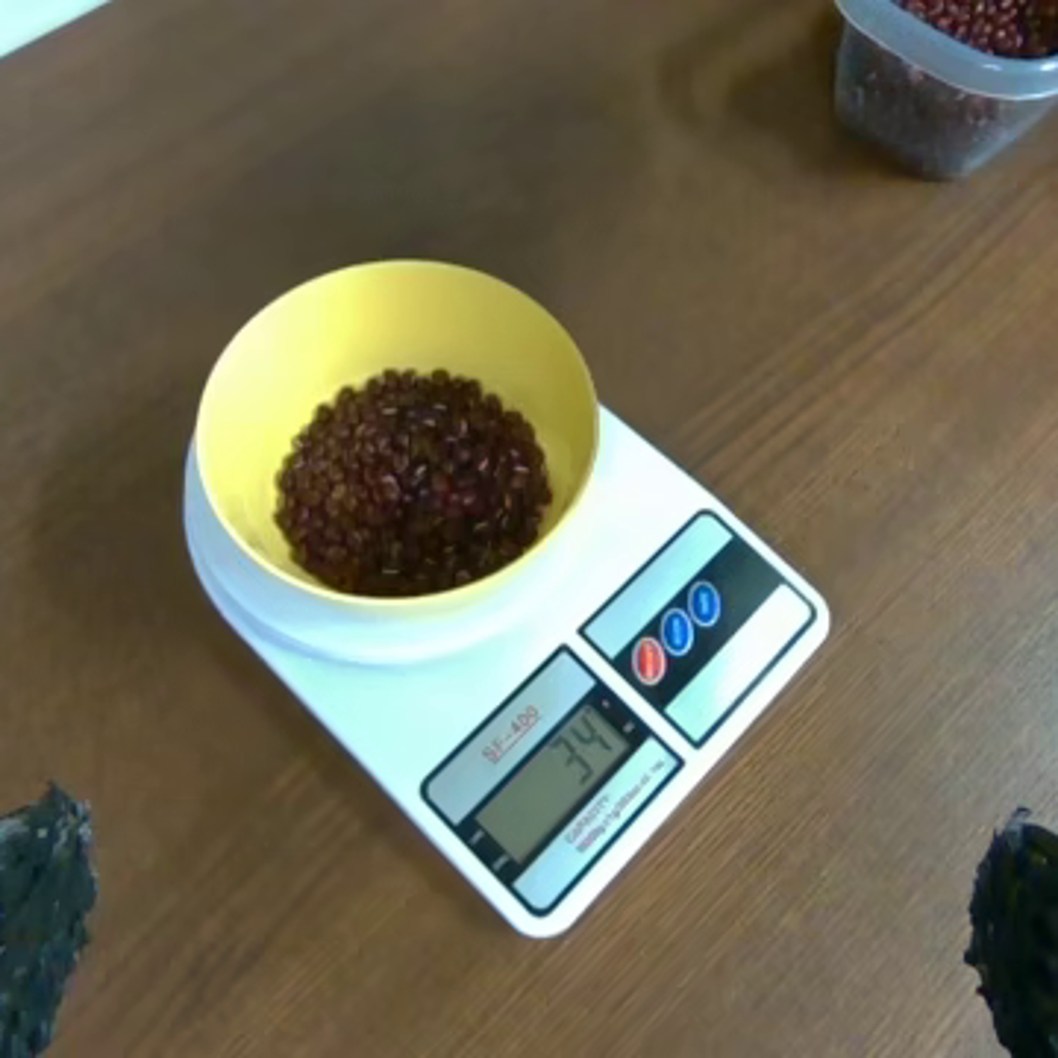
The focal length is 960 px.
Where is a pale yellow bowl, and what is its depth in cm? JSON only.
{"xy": [392, 312], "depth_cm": 32.2}
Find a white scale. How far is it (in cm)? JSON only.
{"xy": [536, 715], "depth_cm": 31.1}
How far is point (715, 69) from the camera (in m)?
0.48
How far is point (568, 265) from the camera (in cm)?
42.2
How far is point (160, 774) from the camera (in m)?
0.32
